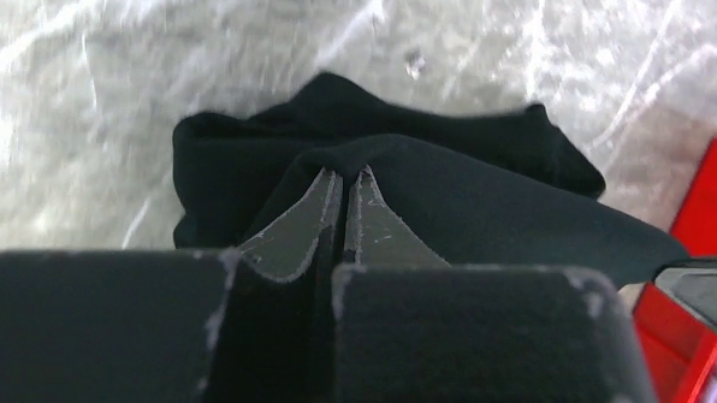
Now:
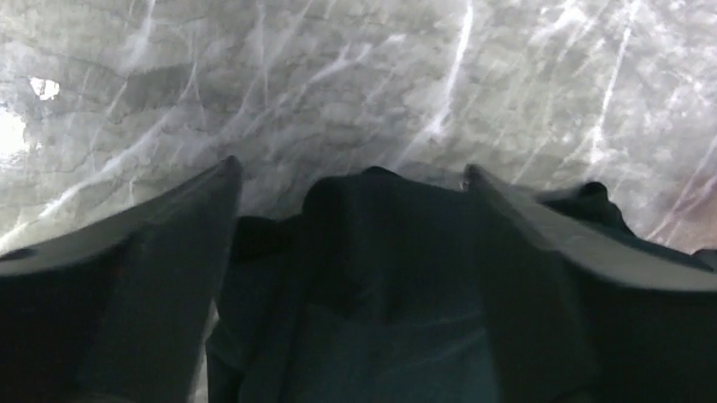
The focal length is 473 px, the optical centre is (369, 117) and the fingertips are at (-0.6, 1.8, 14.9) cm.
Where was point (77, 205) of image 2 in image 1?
[31, 58]
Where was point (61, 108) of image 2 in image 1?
out of view
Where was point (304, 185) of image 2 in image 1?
[253, 55]
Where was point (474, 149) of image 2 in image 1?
[417, 32]
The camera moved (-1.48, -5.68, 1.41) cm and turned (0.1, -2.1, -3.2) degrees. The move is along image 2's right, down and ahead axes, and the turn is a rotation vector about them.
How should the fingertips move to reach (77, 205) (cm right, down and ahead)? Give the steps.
In image 1: (31, 58)
Lens distortion: small
With the camera's turn undone = (31, 58) rotated by (-0.1, 2.1, 3.2) degrees = (60, 42)
Shift in y = 42 - 205 = -163 px
Pixels from centre = 42 - 117 = -75 px
Depth = (focal length * move down - pixels from centre * move ahead) / shift = (473 * (-5.68) - (-75) * 1.41) / (-163) = (-2686.64 - (-105.75)) / (-163) = -2580.89 / (-163) = 15.8 cm
Right of the camera: about -9.9 cm
Down from the camera: about 3.0 cm
Offset = (right, down, depth) - fingertips = (-9.9, 3.0, 15.8) - (-0.6, 1.8, 14.9) = (-9.3, 1.2, 0.9) cm
Between the fingers? no
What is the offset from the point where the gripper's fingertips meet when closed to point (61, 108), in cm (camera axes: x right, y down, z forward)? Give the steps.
In image 1: out of view, so can't triangulate
Depth by eye: about 14.3 cm
Right of the camera = (x - centre x) * depth / focal length = (61 - 369) * 14.3 / 473 = -9.3 cm
Down from the camera = (y - centre y) * depth / focal length = (108 - 117) * 14.3 / 473 = -0.3 cm
Offset = (right, down, depth) - fingertips = (-9.3, -0.3, 14.3) - (-0.6, 1.8, 14.9) = (-8.7, -2.1, -0.6) cm
Between the fingers? no
